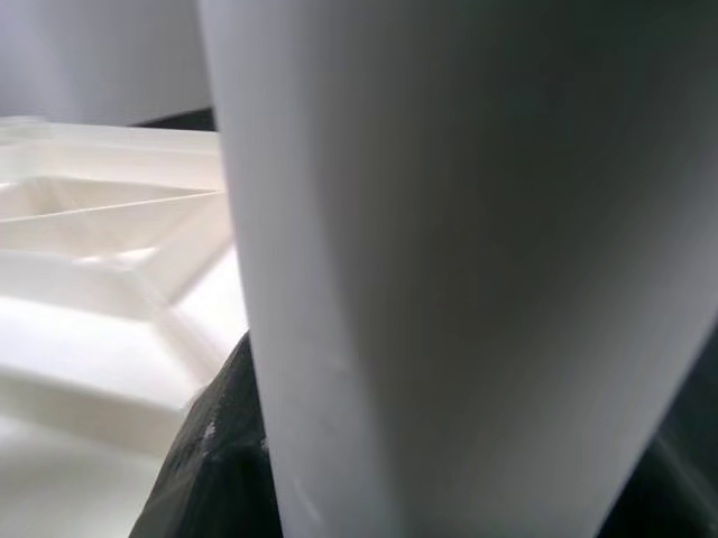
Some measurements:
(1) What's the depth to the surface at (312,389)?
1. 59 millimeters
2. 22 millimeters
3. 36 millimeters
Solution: 1
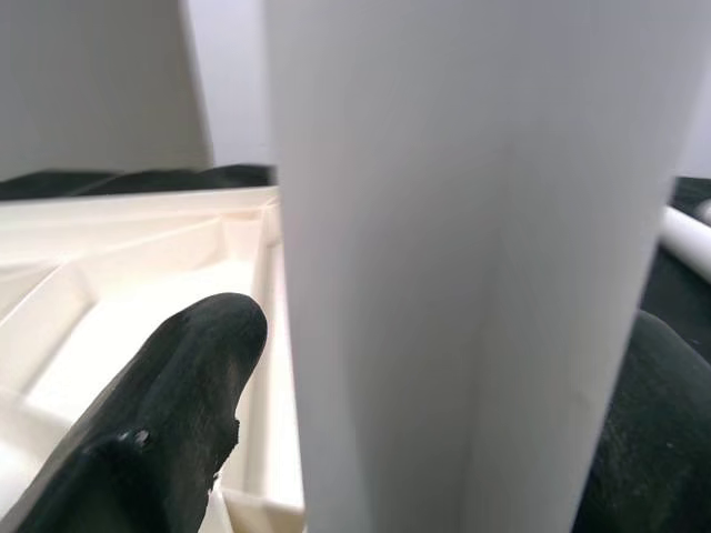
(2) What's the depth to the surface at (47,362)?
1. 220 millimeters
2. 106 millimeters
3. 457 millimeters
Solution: 1
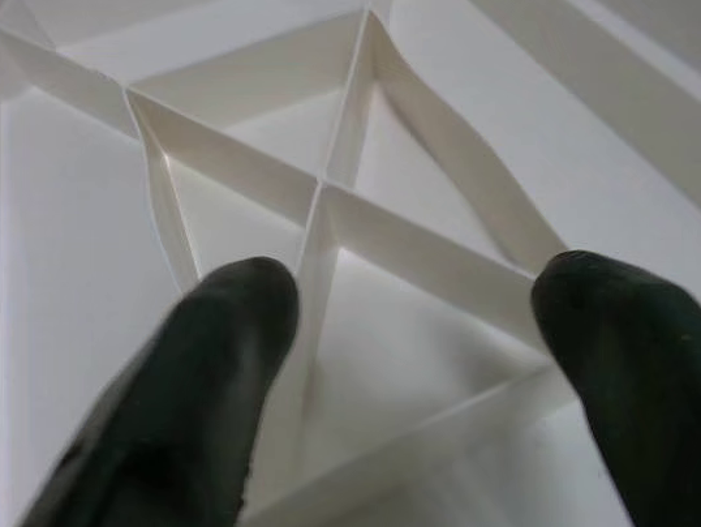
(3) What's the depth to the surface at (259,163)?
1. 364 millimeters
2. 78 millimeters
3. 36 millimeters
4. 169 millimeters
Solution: 4
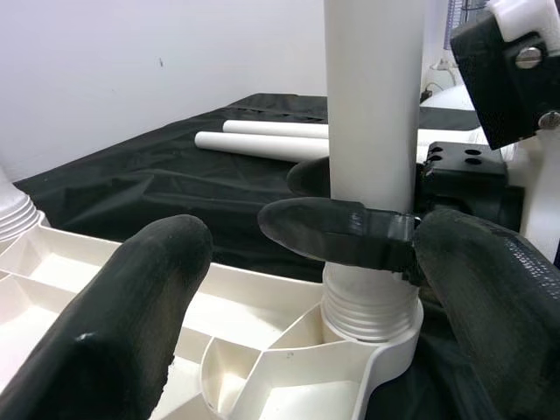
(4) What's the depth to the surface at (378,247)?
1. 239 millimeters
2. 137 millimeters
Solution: 2
